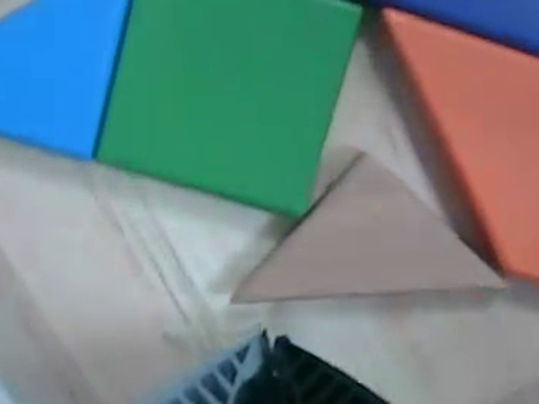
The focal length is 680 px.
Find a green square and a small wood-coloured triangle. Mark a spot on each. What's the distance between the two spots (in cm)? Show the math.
Green square: at (226, 78), depth ≈ 11.1 cm
Small wood-coloured triangle: at (371, 245), depth ≈ 11.7 cm
Offset across the image ≈ 3.6 cm
Depth offset = 11.7 − 11.1 = 0.6 cm
Total distance = √(offset across the image² + depth offset²) = √(3.6² + 0.6²) = 3.6 cm
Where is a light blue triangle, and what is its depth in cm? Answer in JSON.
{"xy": [38, 61], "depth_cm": 11.0}
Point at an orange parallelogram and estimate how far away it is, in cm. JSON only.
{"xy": [530, 163], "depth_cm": 11.6}
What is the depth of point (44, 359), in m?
0.122
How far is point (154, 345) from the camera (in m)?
0.129
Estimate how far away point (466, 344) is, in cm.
13.0
